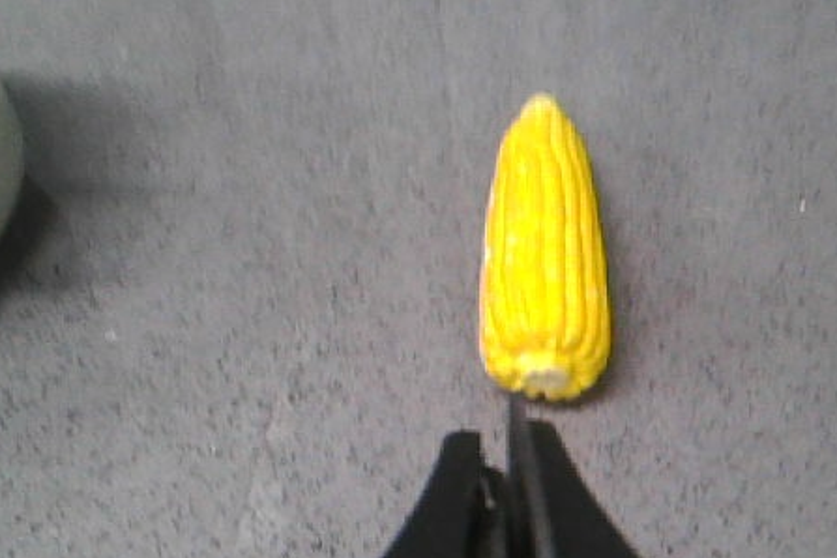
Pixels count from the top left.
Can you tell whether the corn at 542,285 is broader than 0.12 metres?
No
